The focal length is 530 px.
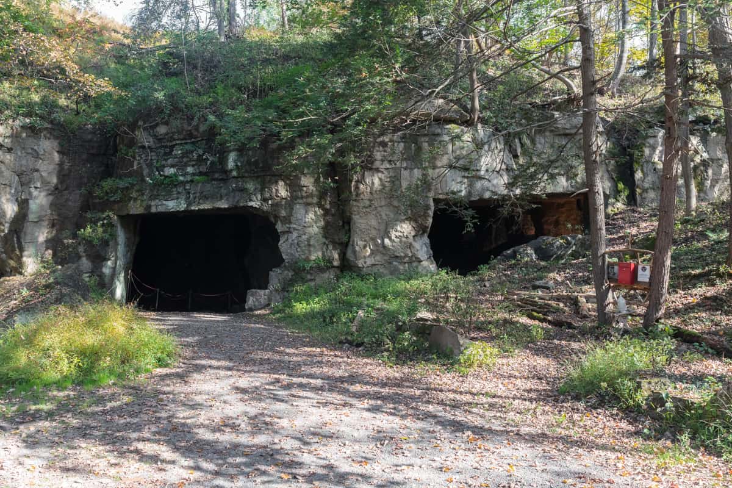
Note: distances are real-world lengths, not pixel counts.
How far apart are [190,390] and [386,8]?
388 inches

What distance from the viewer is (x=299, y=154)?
13.3m

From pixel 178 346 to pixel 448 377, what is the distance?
4.73 meters

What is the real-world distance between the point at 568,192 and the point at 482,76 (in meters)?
4.61

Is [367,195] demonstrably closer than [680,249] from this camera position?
No

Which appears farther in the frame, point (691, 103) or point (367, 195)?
point (367, 195)

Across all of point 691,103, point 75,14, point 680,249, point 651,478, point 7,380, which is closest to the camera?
point 651,478

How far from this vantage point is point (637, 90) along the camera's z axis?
62.0ft

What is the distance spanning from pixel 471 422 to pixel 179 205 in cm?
1210

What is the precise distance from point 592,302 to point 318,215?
8042 mm

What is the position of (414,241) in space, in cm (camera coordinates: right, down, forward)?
(147, -6, 1599)

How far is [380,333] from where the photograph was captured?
984cm

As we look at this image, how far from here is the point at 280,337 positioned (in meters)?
10.9

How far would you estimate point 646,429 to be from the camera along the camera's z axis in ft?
18.5

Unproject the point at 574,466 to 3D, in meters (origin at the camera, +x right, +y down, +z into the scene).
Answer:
(1.93, 2.06, 4.88)

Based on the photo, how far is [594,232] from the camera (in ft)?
31.5

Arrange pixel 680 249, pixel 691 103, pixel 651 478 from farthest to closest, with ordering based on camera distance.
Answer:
pixel 680 249 > pixel 691 103 > pixel 651 478

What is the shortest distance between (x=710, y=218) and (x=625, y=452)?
39.8ft

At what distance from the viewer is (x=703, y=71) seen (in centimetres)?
1053

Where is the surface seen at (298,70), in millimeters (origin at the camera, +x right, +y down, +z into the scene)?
(-2188, -5633, 17109)

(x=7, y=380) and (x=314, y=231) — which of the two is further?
(x=314, y=231)

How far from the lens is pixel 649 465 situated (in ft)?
16.1

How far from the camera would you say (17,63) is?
1555 cm
